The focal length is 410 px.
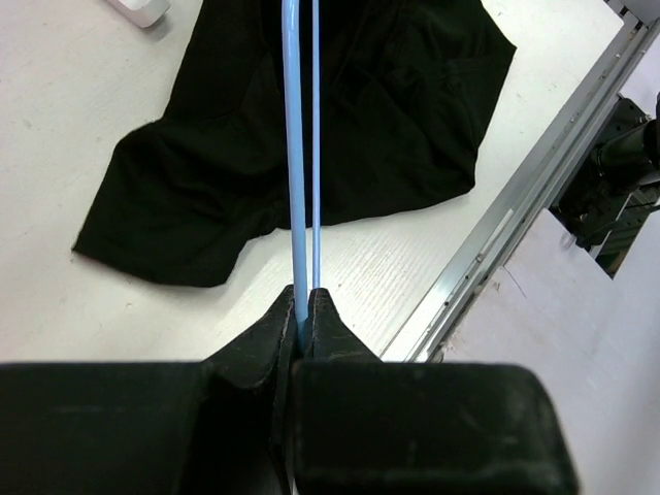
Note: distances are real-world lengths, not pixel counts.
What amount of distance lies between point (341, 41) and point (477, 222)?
228 mm

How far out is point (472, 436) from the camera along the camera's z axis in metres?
0.030

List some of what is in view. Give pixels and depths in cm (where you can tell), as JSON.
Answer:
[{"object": "t-shirt", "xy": [382, 124], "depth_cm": 39.5}, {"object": "wire", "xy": [297, 155]}]

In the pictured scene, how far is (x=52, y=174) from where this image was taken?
321mm

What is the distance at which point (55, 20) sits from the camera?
34.3cm

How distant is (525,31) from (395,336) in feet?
1.320

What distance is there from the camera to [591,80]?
0.499 metres

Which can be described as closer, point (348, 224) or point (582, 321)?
point (348, 224)

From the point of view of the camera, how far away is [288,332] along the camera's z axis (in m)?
0.101

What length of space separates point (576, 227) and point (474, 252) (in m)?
0.135

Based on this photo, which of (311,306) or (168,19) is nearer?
(311,306)

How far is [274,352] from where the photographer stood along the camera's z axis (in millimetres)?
87

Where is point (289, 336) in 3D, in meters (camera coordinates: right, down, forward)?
(-0.008, 0.021, 0.099)

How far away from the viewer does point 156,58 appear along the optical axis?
36.0cm

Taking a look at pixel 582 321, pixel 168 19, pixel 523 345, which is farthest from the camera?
pixel 582 321

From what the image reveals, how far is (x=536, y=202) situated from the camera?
0.443m

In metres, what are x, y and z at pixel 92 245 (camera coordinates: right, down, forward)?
(-0.178, -0.004, 0.311)

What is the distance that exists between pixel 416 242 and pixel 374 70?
178mm
